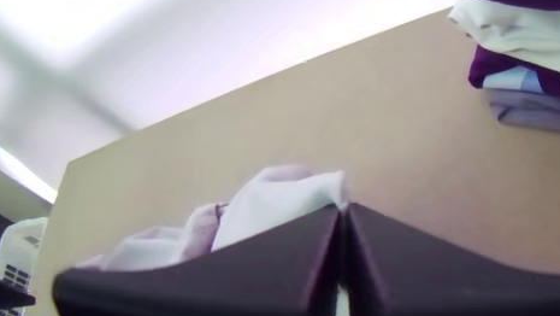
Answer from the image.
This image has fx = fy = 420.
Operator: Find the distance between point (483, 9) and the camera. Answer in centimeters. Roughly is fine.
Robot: 24 cm
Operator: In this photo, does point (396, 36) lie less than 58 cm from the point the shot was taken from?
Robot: Yes
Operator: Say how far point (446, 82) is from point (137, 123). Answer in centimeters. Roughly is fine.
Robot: 65 cm
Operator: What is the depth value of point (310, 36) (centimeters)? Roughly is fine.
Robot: 57 cm
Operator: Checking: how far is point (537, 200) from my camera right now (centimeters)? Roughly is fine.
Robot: 25 cm
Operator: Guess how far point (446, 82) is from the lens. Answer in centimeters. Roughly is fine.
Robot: 36 cm
